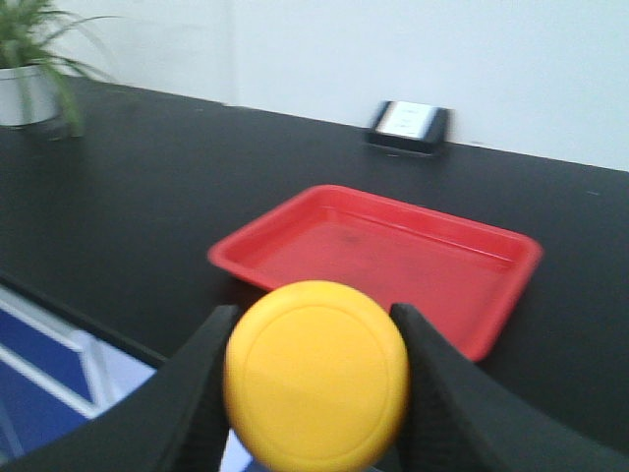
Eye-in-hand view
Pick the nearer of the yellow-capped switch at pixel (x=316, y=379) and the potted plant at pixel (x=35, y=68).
the yellow-capped switch
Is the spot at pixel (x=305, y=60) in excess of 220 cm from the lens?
nope
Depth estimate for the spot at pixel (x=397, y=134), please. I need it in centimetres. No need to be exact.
roughly 97 cm
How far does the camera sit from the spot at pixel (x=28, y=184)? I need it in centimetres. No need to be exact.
roughly 85 cm
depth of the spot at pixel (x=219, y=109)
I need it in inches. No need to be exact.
roughly 50 in
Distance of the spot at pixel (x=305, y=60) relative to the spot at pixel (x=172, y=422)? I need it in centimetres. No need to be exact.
roughly 112 cm
